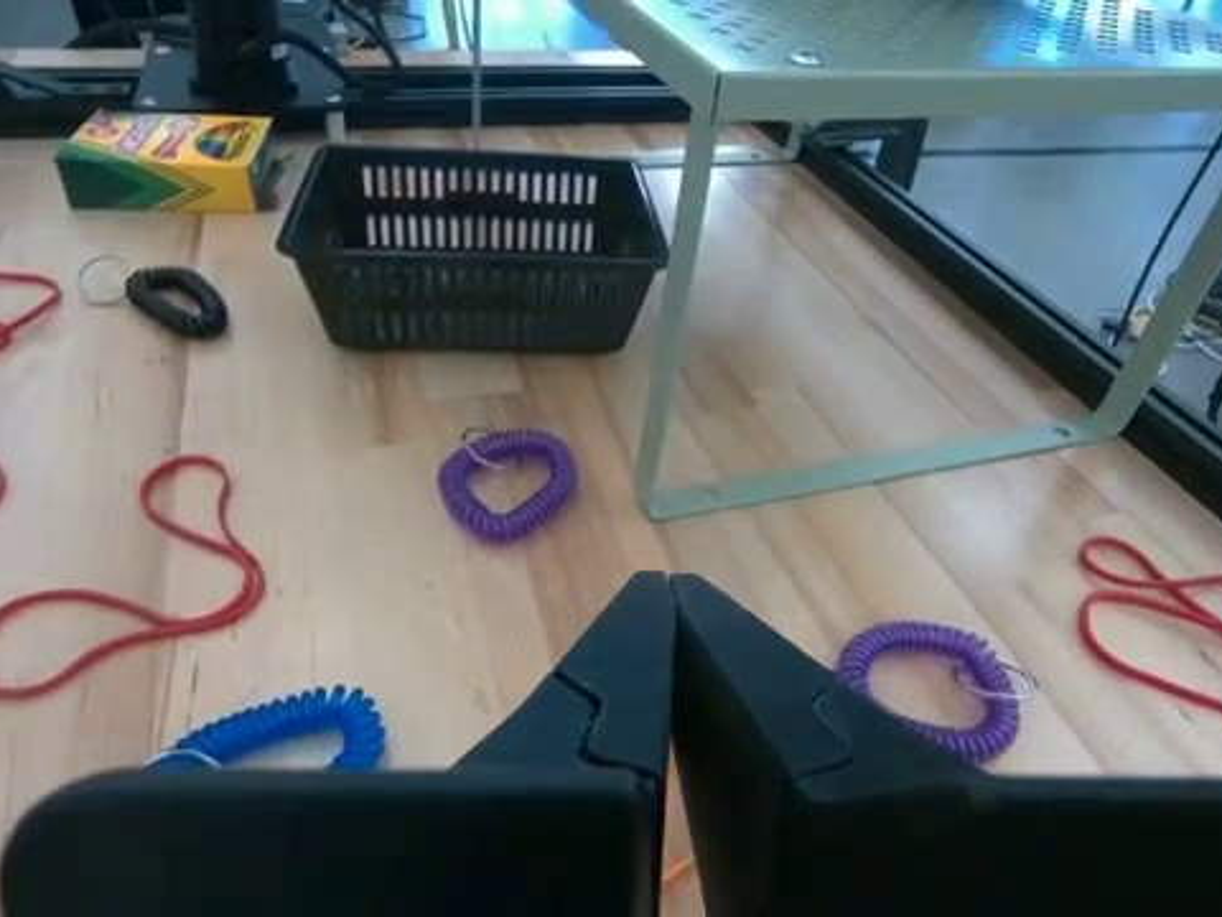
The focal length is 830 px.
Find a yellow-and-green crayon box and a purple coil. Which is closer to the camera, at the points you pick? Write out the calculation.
Yellow-and-green crayon box: at (146, 161), depth ≈ 42.9 cm
Purple coil: at (515, 444), depth ≈ 31.5 cm
Compare the depths: 31.5 < 42.9
Closer: purple coil
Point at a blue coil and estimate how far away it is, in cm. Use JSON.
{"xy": [316, 711], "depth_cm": 22.2}
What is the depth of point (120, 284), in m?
0.385
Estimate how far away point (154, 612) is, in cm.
24.8
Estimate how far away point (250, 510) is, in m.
0.284
